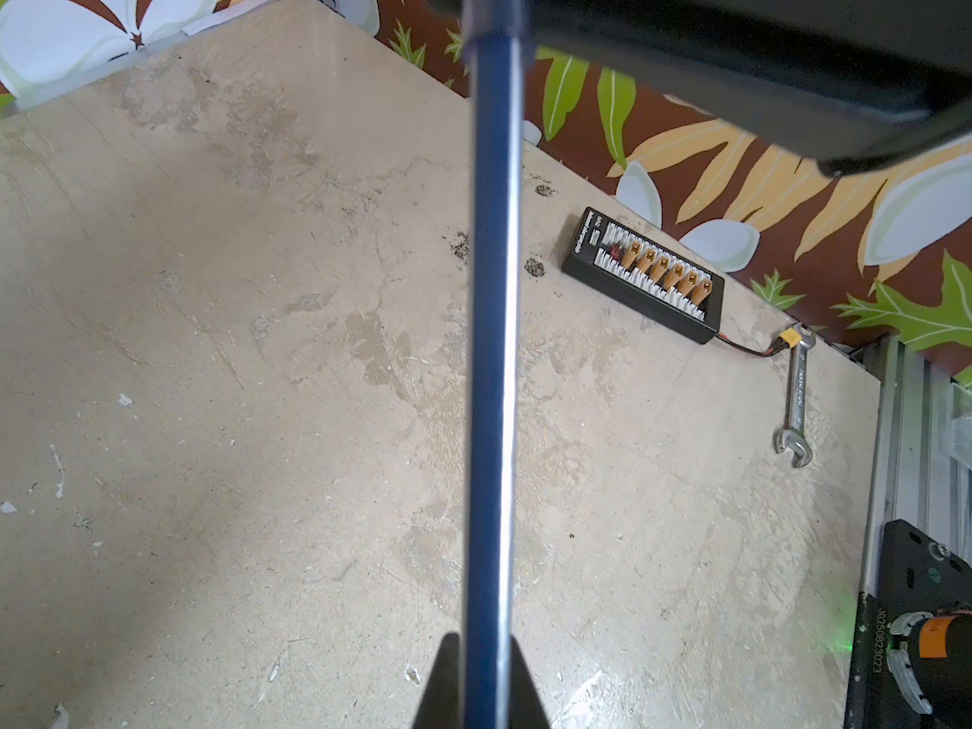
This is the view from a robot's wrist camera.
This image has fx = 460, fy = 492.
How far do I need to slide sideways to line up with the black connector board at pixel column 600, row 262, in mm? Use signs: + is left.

-105

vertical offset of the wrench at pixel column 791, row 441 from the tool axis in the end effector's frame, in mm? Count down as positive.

108

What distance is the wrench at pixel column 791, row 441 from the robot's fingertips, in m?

0.385

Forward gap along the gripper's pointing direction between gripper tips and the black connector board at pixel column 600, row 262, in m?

0.336

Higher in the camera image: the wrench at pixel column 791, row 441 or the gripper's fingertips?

the wrench at pixel column 791, row 441

